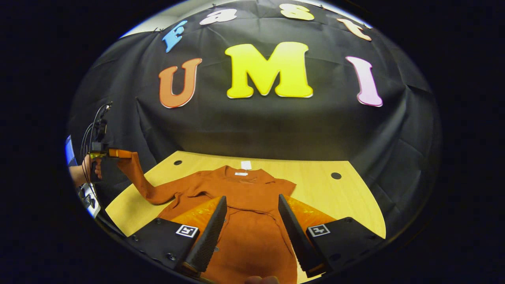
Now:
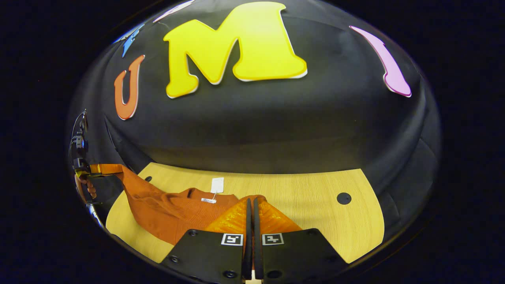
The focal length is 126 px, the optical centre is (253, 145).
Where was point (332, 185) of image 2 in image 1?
[328, 170]
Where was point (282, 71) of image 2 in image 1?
[300, 94]
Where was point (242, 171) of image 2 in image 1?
[264, 157]
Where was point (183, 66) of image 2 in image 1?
[243, 79]
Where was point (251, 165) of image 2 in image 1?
[273, 150]
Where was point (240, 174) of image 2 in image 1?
[262, 159]
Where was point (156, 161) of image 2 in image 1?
[183, 149]
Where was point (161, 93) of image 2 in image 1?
[220, 93]
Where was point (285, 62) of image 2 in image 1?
[302, 88]
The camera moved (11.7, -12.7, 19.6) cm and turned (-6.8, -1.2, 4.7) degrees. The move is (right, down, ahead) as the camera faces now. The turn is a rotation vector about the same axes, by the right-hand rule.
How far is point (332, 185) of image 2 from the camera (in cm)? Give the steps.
Match in image 1: (328, 170)
Lens distortion: too large to triangulate
Depth by eye ~ 35.3 cm
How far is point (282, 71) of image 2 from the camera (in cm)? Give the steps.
Match in image 1: (300, 94)
Lens distortion: too large to triangulate
Depth by eye ~ 20.5 cm
